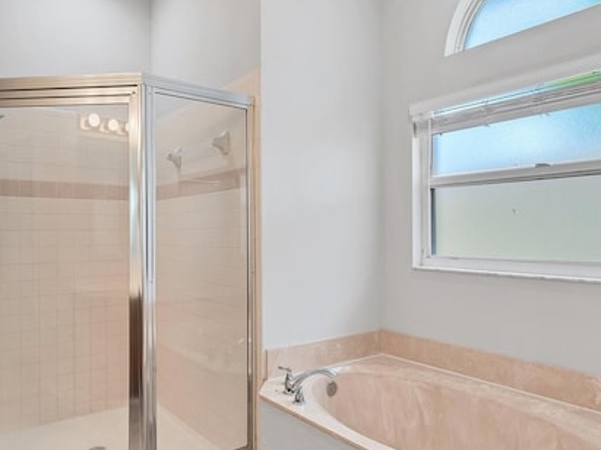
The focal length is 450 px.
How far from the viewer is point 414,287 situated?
8.68 feet

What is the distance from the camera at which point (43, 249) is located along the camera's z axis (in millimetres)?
2201

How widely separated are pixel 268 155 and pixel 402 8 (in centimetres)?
123

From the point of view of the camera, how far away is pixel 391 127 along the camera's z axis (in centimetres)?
277

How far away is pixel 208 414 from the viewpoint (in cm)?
231

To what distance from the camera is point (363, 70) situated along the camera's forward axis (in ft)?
8.96

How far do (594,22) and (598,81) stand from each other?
0.78ft

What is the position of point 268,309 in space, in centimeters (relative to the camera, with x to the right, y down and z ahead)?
(-17, 44, 234)

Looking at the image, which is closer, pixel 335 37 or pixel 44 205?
pixel 44 205

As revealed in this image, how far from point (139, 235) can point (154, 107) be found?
61 centimetres

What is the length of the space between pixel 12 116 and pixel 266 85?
1.24 m

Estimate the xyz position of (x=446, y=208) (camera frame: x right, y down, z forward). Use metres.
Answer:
(0.82, -0.09, 2.64)

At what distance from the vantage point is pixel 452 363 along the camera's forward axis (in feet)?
8.01

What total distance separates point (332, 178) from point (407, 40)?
914mm

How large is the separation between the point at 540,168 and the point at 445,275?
0.70 m

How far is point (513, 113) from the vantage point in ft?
7.44

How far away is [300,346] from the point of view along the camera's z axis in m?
2.44

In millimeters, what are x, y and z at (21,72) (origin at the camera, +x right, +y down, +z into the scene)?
(-1841, -1005, 2863)

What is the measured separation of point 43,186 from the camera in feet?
7.22

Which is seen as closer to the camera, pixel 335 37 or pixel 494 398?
pixel 494 398
